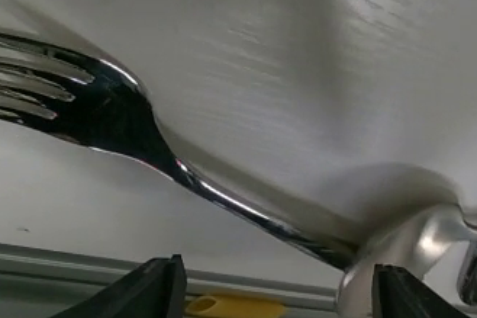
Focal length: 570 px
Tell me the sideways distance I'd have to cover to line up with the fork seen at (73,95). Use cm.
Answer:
4.2cm left, roughly.
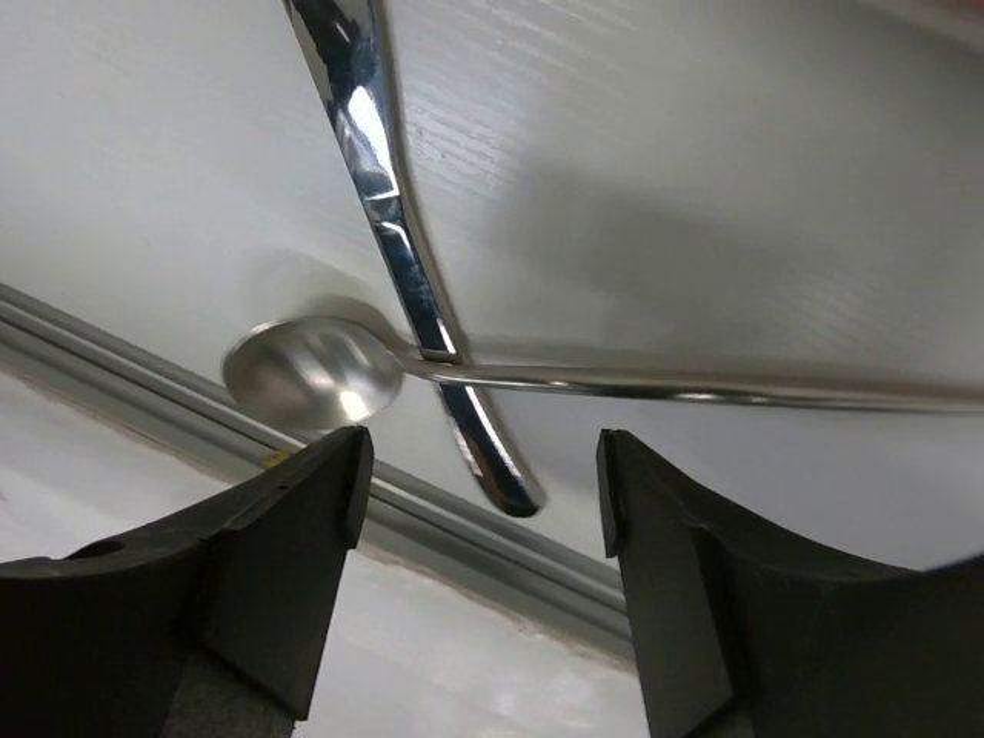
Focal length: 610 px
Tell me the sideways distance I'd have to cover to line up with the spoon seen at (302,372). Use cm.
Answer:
5.4cm left, roughly.
